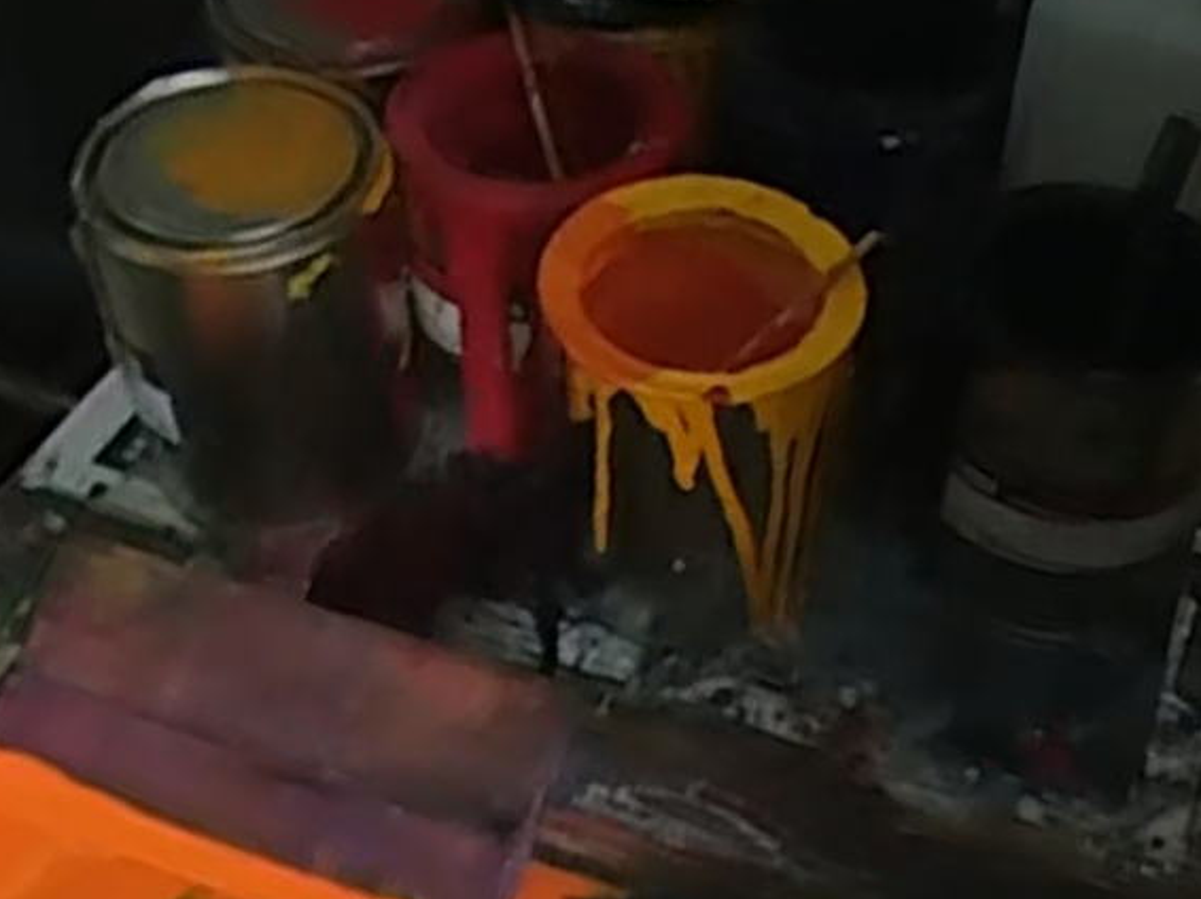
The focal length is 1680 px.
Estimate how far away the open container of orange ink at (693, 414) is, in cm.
62.8
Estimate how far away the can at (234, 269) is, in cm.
65.3
